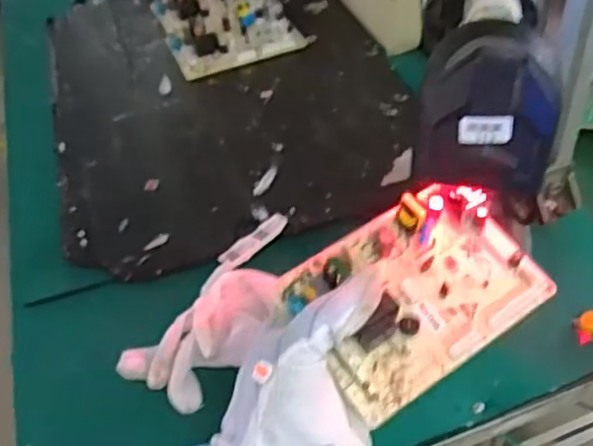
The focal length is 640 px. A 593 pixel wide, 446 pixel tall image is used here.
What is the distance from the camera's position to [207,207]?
0.549m

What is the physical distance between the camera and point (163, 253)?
0.521 meters

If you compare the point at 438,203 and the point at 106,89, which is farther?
the point at 106,89

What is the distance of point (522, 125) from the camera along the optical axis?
317mm

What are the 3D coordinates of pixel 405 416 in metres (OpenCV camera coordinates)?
(0.069, 0.123, 0.396)

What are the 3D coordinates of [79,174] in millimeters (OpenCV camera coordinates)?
(-199, -44, 614)

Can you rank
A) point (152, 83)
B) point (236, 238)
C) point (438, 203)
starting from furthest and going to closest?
1. point (152, 83)
2. point (236, 238)
3. point (438, 203)

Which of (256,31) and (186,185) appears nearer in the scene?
(186,185)

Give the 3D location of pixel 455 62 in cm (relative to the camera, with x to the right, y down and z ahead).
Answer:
(7.7, -7.8, 31.0)

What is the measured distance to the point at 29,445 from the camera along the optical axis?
41.6 cm

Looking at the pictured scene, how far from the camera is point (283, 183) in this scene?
562 mm

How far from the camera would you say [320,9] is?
79.9 cm

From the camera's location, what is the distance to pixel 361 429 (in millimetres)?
325

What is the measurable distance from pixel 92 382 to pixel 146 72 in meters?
0.411

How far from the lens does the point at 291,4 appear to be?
80.7 cm

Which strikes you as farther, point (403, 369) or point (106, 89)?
point (106, 89)

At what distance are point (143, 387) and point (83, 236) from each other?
0.163 meters

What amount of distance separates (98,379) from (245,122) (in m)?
0.303

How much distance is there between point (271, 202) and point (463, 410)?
23.8cm

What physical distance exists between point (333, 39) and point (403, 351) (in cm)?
48.5

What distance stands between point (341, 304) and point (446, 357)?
0.228 ft

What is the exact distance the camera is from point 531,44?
311mm

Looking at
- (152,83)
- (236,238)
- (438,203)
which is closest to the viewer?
(438,203)
